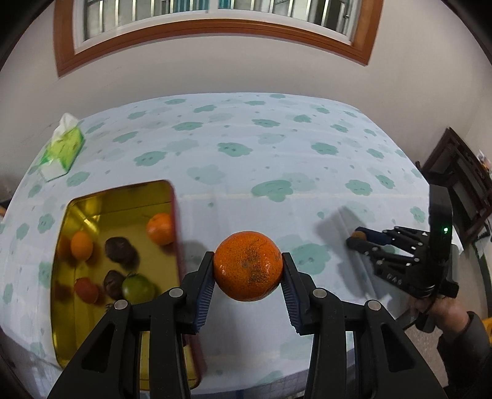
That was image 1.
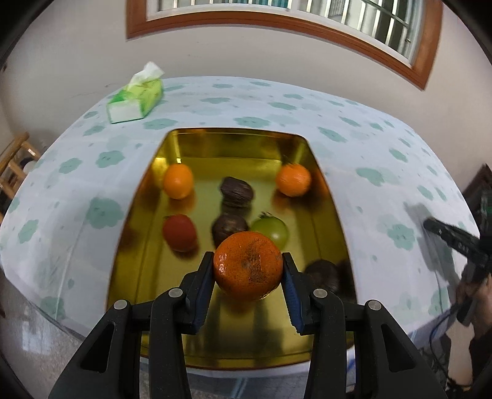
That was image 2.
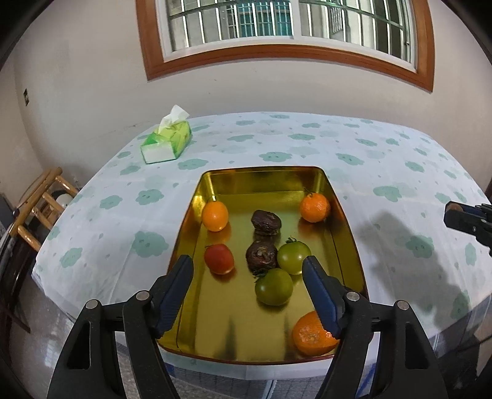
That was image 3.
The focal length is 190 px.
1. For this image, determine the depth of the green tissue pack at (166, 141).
about 15.1 inches
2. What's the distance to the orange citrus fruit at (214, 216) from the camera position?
about 9.1 inches
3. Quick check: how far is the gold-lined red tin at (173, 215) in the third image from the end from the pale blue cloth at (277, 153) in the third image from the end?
about 9.3 inches
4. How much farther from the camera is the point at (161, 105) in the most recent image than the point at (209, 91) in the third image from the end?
5.1 inches
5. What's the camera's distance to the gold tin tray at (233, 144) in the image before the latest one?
about 9.1 inches
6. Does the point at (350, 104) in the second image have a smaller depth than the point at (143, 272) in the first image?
no
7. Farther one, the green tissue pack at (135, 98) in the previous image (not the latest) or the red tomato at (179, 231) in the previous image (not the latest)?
the green tissue pack
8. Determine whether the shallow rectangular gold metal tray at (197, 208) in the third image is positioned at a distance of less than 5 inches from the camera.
no
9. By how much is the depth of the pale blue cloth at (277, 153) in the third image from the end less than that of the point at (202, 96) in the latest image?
16.7 inches
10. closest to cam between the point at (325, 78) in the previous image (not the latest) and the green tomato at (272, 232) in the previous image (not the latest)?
the green tomato at (272, 232) in the previous image (not the latest)
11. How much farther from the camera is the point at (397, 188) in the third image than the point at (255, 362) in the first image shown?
5.1 inches
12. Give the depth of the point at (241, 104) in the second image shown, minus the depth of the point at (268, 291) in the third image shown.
8.6 inches
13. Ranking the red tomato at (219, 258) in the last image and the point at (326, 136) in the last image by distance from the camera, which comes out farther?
the point at (326, 136) in the last image
